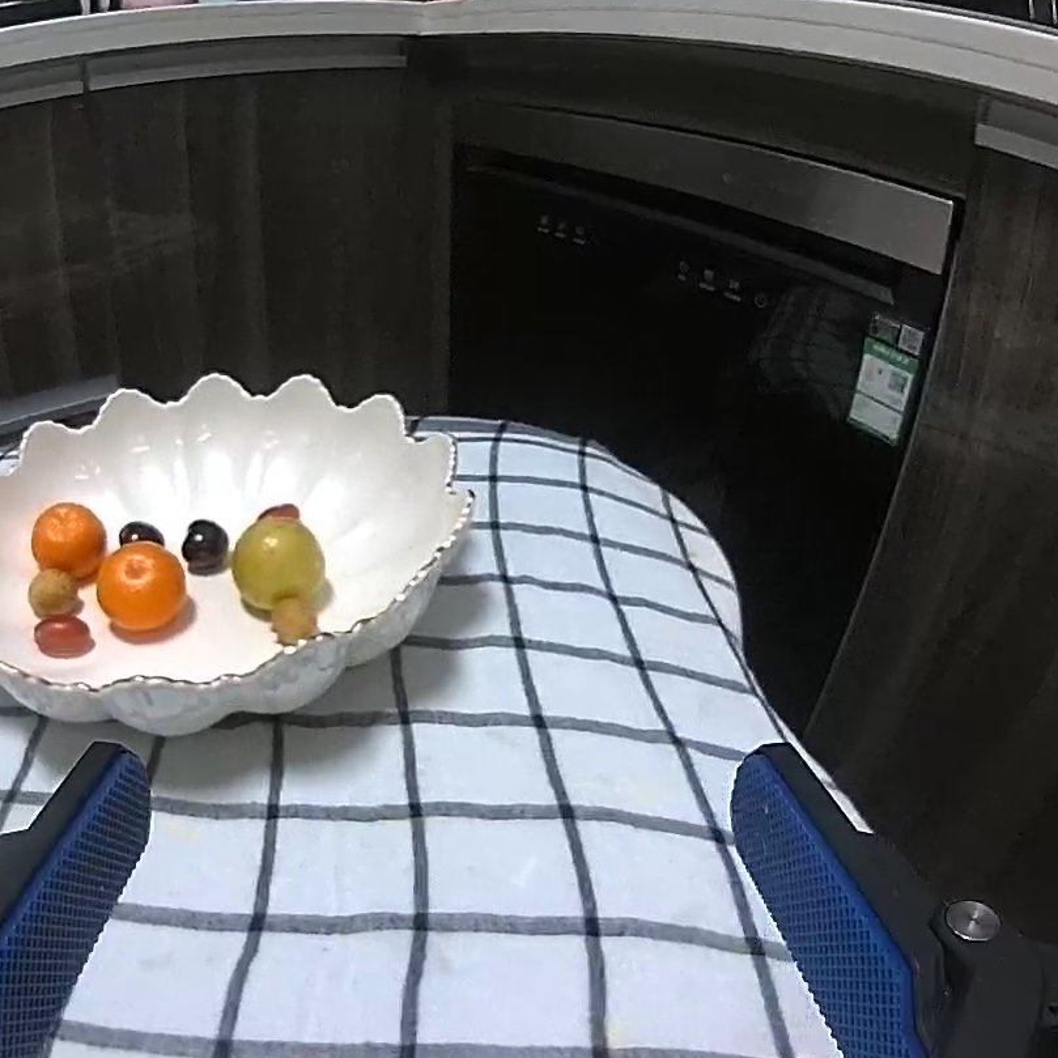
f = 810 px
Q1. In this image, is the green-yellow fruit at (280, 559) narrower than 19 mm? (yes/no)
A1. no

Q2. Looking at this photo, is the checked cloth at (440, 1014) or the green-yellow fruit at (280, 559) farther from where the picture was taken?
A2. the green-yellow fruit

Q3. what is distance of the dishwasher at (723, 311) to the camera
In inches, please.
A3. 23.9 in

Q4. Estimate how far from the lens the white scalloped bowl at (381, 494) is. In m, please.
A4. 0.468 m

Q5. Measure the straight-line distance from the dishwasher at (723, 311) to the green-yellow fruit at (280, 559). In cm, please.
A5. 41.9 cm

